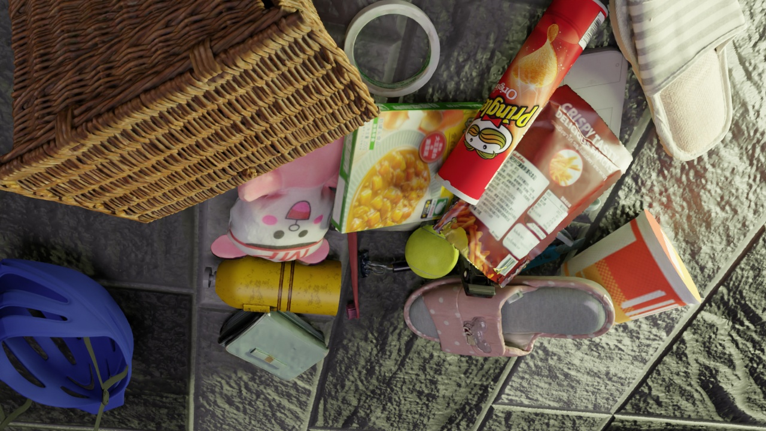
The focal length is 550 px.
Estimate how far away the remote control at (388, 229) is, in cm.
63.0
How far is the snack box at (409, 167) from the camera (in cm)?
57.2
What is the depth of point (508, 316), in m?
0.666
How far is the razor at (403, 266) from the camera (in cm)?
70.9
